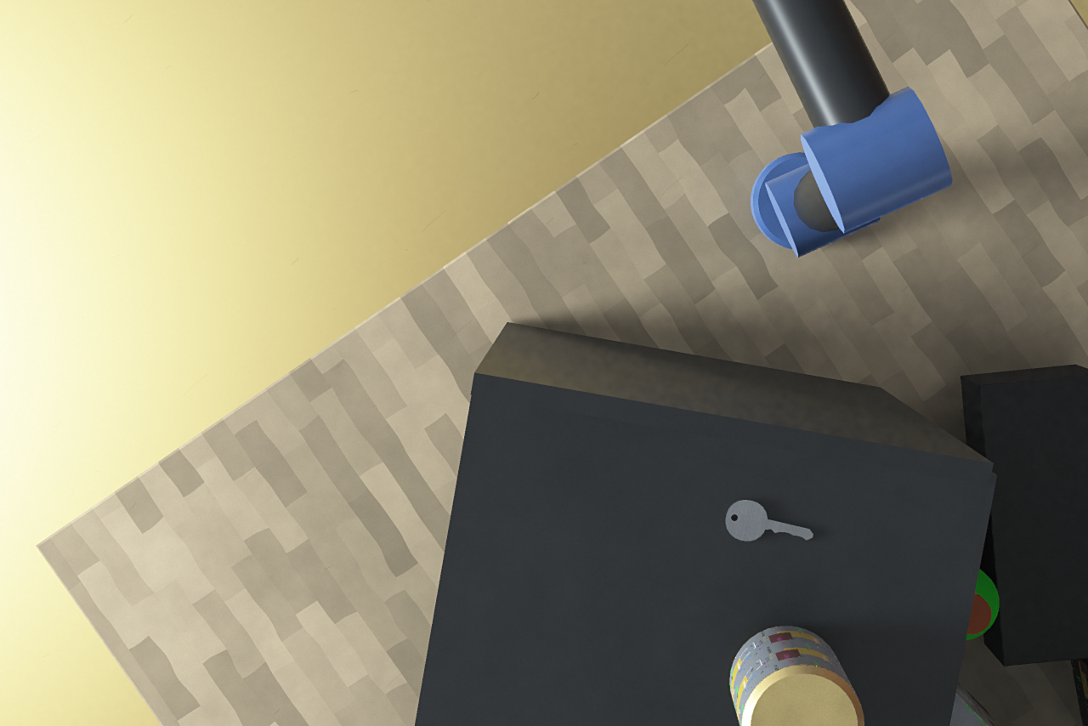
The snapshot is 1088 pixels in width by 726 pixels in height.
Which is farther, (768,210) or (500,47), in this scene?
(500,47)

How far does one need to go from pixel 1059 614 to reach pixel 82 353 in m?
1.342

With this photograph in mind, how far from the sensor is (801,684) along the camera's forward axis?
1.254 meters

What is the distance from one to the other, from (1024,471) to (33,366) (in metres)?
1.356

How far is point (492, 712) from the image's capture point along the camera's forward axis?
1.382m

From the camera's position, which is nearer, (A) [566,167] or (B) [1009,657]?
(B) [1009,657]

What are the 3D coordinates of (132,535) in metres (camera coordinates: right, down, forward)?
(-0.339, 0.142, 1.921)

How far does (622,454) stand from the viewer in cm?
137.0

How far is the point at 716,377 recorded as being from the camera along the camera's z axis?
1.675 metres

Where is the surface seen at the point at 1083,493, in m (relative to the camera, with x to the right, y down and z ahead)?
(0.419, 0.101, 1.810)

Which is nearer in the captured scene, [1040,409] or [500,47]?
[1040,409]

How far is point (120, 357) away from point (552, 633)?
146.7 cm

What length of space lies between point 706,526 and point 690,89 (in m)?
1.402

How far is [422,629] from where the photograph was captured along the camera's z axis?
192.2 centimetres

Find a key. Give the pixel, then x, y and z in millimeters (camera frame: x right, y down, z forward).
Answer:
(757, 522), at (125, 94, 1368)

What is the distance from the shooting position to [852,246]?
1892 mm

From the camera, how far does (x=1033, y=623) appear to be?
1818 millimetres

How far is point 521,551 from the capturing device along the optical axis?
1.375m
